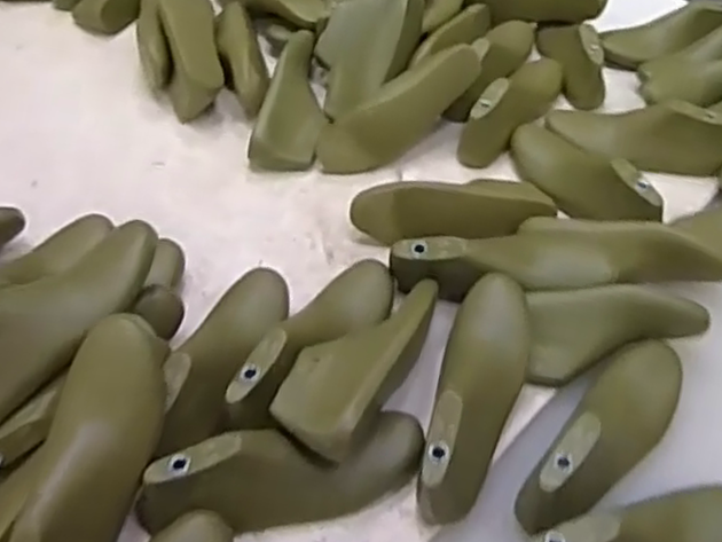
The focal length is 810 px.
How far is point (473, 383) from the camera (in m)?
0.674
